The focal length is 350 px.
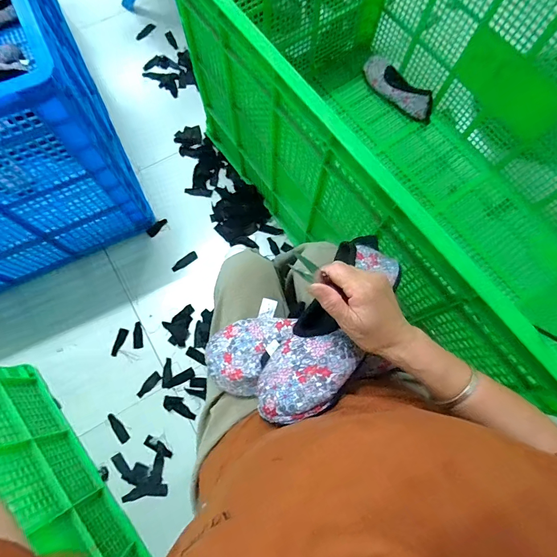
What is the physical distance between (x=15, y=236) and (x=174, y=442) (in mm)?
606

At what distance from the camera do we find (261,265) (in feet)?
1.802

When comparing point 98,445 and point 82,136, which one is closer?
point 82,136

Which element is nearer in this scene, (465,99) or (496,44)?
(496,44)

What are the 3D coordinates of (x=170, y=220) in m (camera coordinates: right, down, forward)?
(-0.315, -0.169, 1.032)

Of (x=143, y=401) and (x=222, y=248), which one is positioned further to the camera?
(x=222, y=248)

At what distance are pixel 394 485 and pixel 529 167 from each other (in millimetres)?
1144

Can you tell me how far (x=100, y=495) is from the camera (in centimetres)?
80.7

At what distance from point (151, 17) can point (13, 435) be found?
1365mm

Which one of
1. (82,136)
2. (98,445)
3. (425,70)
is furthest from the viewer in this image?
(425,70)

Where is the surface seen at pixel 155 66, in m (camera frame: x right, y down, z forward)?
(-0.416, -0.719, 1.201)

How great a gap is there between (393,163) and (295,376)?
3.136 feet

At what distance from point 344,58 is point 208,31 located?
741 millimetres

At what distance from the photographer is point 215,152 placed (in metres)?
1.100

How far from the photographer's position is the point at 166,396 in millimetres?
892

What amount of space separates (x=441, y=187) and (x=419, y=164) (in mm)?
106

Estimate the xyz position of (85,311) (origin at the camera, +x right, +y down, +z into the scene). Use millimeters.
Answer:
(-520, 88, 953)

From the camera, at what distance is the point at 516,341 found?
0.440m

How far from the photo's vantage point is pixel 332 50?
3.993 ft

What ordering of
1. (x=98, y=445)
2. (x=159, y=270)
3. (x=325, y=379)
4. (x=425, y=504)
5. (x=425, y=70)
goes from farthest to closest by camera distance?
(x=425, y=70) → (x=159, y=270) → (x=98, y=445) → (x=325, y=379) → (x=425, y=504)

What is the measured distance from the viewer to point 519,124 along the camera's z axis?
3.345 feet

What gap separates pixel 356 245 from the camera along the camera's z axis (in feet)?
1.582

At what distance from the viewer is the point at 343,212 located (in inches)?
26.15
